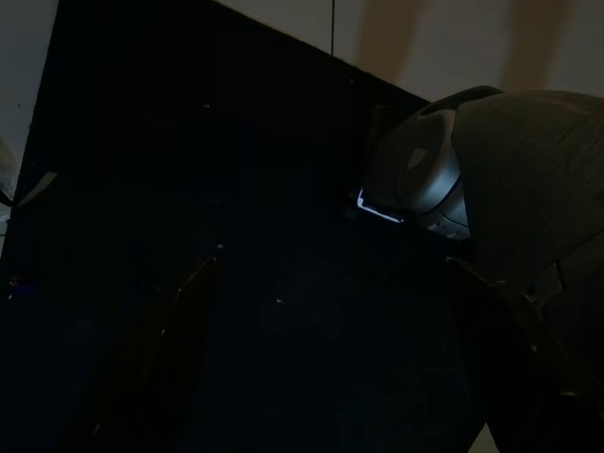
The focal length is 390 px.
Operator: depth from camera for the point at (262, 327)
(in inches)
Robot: 20.5
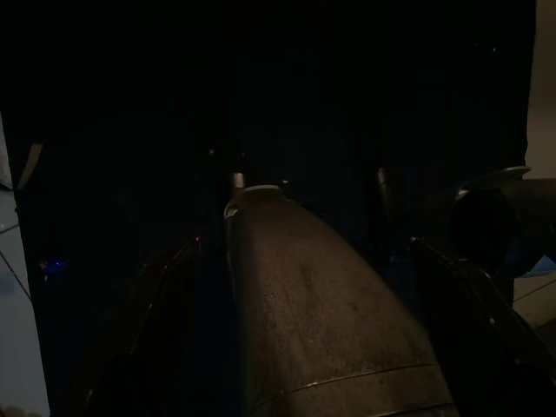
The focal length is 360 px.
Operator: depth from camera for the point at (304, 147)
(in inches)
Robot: 25.7
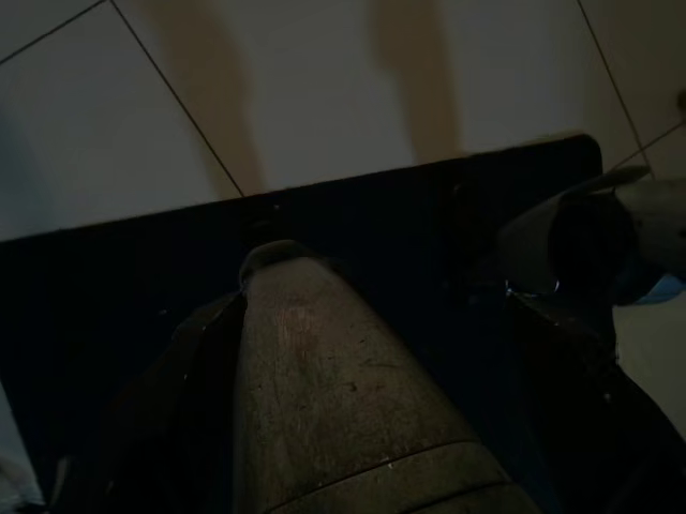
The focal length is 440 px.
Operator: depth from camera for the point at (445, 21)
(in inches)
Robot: 22.8
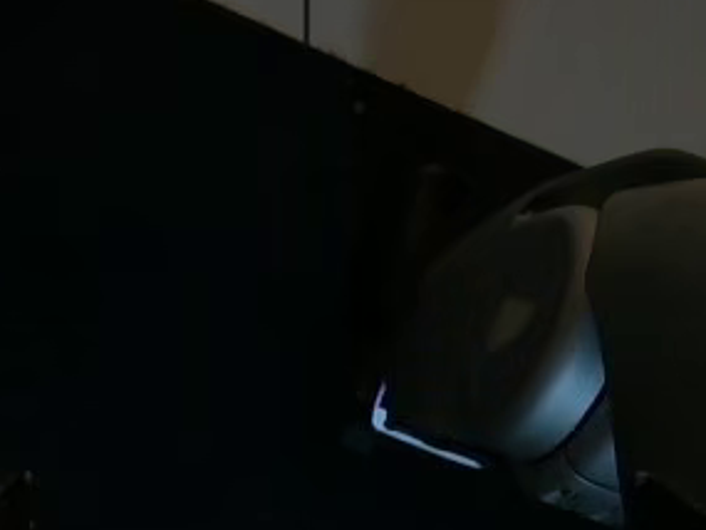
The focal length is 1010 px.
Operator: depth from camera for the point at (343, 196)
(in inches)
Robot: 20.3
